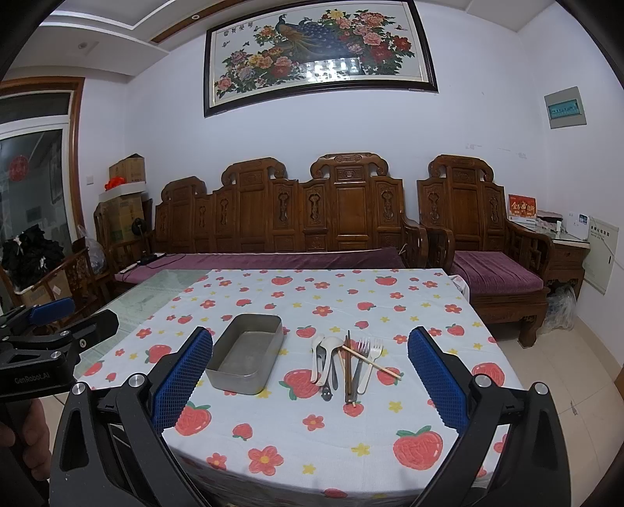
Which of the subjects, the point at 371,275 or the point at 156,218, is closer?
the point at 371,275

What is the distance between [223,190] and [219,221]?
0.800 ft

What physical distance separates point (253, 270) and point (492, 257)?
1376mm

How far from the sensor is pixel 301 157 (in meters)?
1.575

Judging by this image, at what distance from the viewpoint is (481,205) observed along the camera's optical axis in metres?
1.319

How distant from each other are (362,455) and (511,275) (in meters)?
1.149

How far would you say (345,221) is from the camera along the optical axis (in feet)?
5.103

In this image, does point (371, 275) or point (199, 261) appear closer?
point (371, 275)

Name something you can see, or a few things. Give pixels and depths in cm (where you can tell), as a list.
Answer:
- glass-topped table (156, 289)
- empty metal tray (247, 355): 50.5 cm
- strawberry-print tablecloth (312, 429): 31.9 cm
- white fork (376, 351): 48.5 cm
- armchair (480, 234): 134.2 cm

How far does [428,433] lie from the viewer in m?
0.275

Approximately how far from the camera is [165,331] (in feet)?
1.955

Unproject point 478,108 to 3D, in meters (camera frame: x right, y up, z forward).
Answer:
(1.225, 1.131, 1.156)

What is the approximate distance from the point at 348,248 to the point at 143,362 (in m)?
1.334

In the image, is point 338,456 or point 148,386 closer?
point 148,386

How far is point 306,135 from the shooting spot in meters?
1.518

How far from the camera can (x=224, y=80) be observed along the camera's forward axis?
1.444 meters

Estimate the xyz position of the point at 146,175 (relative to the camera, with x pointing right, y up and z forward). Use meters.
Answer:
(-1.649, 0.883, 1.882)

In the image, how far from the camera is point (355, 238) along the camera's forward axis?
1546 mm
